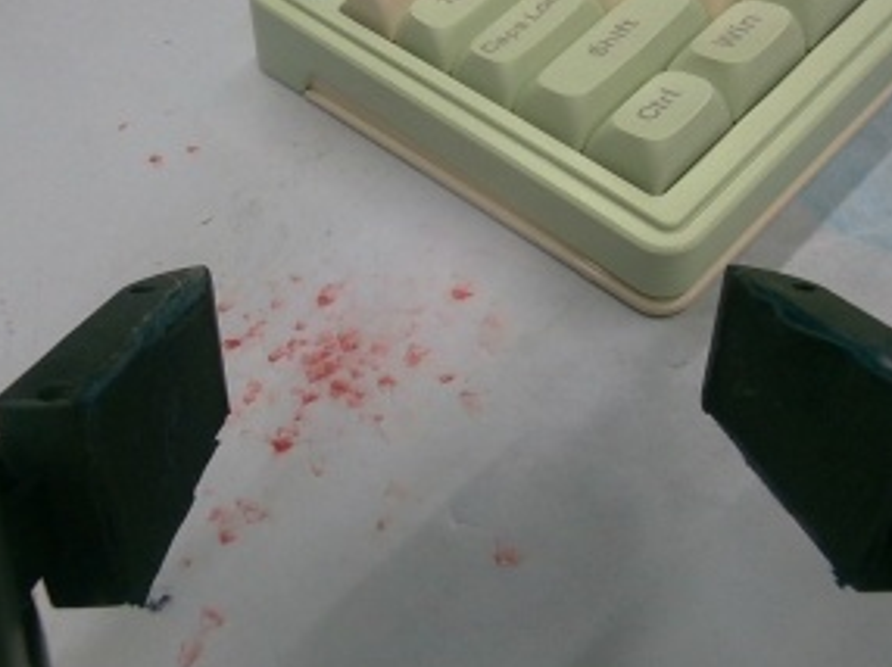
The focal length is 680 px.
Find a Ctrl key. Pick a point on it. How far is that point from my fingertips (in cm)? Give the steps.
Where the fingertips would meet: pixel (460, 323), depth ~ 10.8 cm
Ctrl key: pixel (662, 129), depth ~ 12.1 cm
Forward = object depth - fingertip depth = 12.1 - 10.8 = 1.3 cm
Right of the fingertips ~ 3.7 cm
Down from the fingertips ~ -3.6 cm
Straight-line distance = sqrt(forward**2 + right**2 + down**2) = sqrt(1.3**2 + 3.7**2 + (-3.6)**2) = 5.3 cm
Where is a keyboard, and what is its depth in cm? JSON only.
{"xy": [625, 110], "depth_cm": 12.6}
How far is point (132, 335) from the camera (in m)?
0.082
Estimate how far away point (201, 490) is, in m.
0.141
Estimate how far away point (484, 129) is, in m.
0.141
